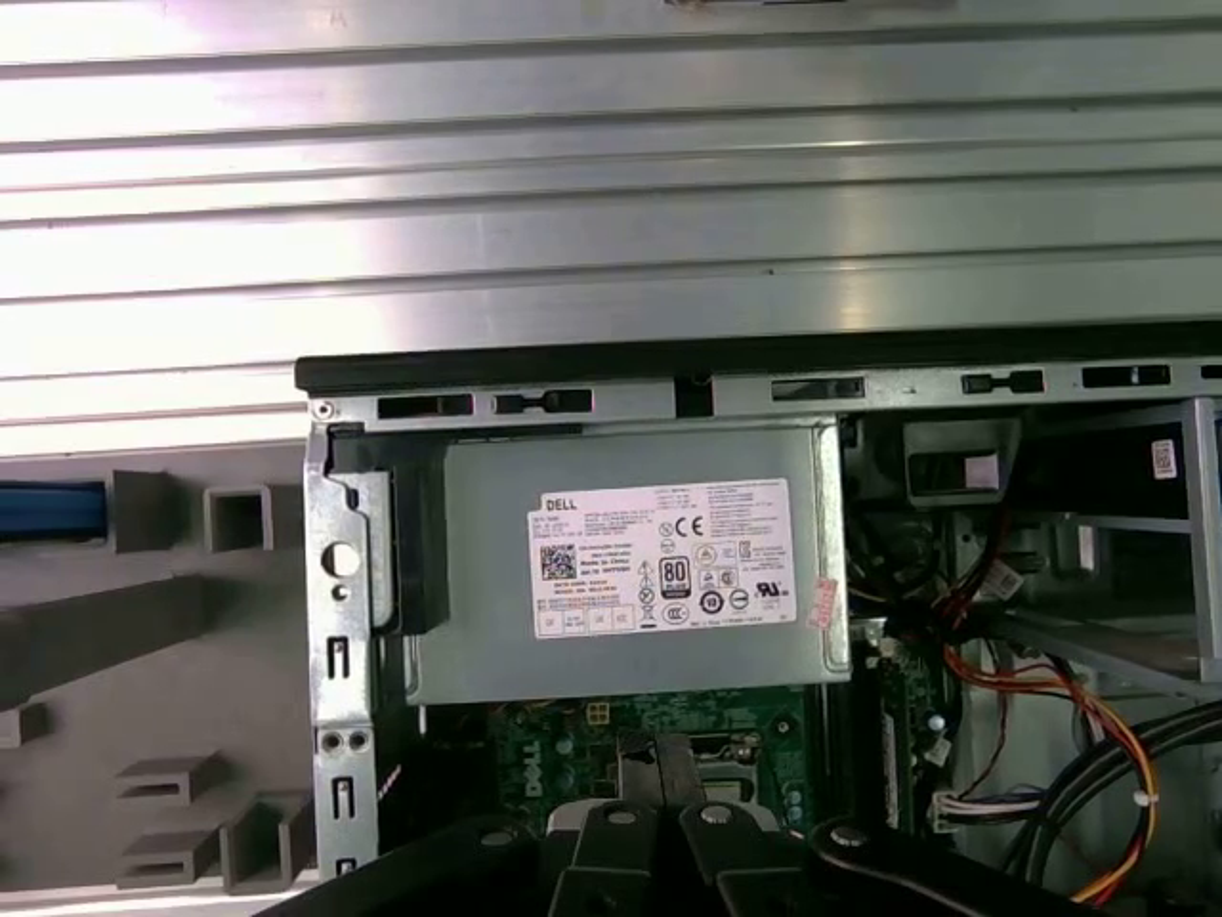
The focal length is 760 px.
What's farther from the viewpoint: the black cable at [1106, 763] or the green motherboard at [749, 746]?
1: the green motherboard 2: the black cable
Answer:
1: the green motherboard
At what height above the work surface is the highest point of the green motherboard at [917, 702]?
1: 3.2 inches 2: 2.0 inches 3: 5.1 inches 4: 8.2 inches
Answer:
2: 2.0 inches
